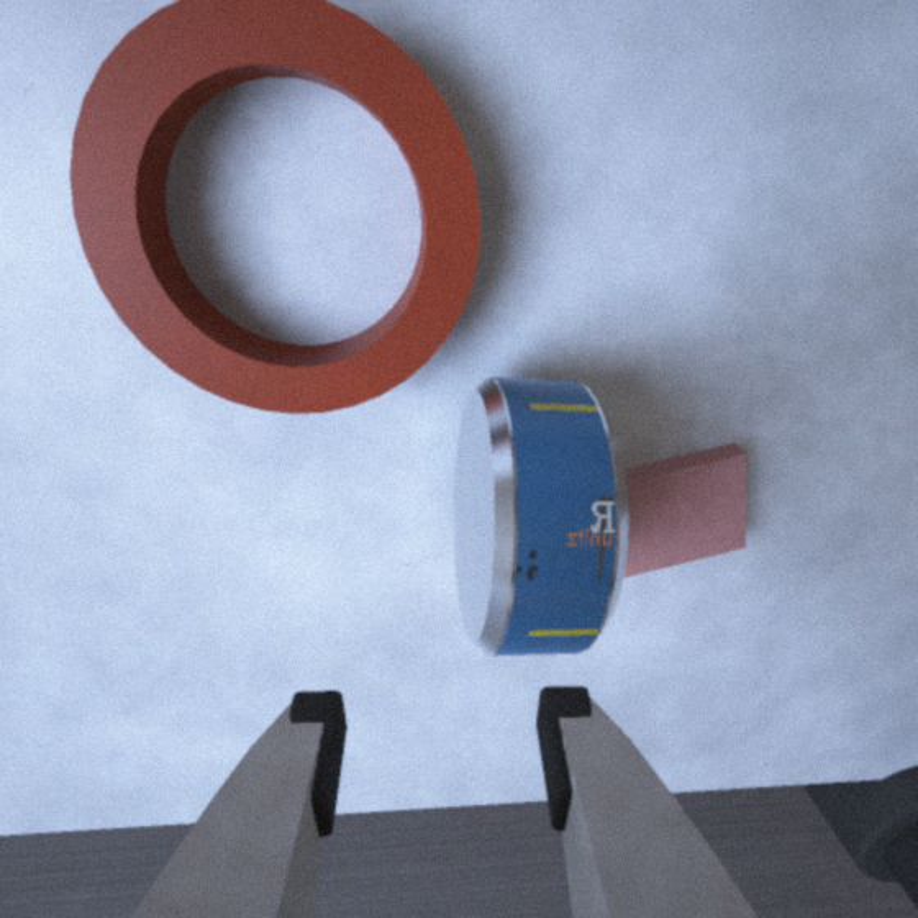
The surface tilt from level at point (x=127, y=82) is 0°.
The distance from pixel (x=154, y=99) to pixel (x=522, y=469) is 0.127 metres.
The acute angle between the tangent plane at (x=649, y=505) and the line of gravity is 90°.
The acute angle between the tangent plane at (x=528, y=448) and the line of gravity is 36°.
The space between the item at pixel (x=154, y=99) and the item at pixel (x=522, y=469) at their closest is 0.016 metres.
